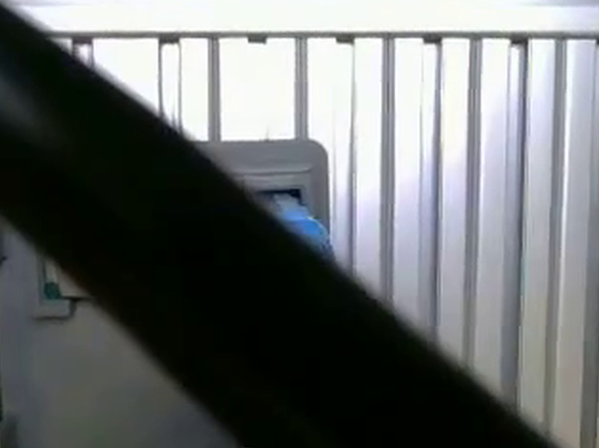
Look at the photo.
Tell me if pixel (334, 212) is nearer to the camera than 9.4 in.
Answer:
no
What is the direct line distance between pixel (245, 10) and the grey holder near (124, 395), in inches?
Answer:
7.3
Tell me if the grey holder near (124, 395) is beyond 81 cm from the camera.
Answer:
no
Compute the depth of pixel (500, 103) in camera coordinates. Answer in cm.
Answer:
35.1
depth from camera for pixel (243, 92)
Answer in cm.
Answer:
34.3
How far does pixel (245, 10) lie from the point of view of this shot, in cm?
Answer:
34.0
